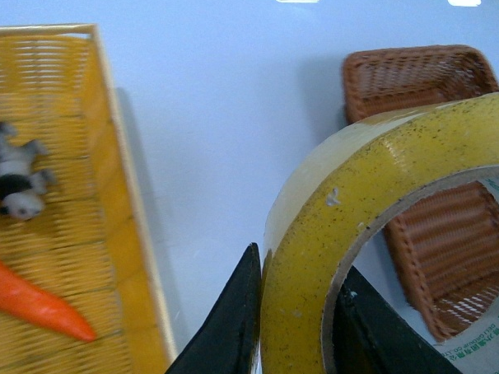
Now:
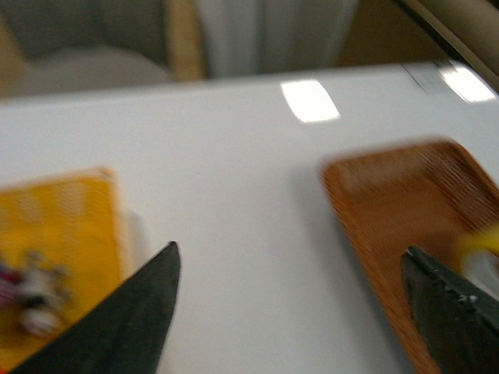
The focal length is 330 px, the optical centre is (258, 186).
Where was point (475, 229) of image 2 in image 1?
hidden
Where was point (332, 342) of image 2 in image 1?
hidden
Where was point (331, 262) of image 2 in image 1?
hidden
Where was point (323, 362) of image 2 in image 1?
hidden
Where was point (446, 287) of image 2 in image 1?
on the gripper
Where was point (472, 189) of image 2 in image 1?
hidden
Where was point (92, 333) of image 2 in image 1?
on the gripper
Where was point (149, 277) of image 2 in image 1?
on the gripper
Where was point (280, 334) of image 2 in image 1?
hidden
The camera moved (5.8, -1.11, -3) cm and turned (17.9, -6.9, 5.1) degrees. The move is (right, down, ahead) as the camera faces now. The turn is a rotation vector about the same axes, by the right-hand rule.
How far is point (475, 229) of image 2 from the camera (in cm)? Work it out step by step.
Match in image 1: hidden, so can't triangulate
Estimated depth: about 46.0 cm
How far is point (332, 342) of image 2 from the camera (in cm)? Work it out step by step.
Match in image 1: hidden, so can't triangulate
Estimated depth: about 37.3 cm
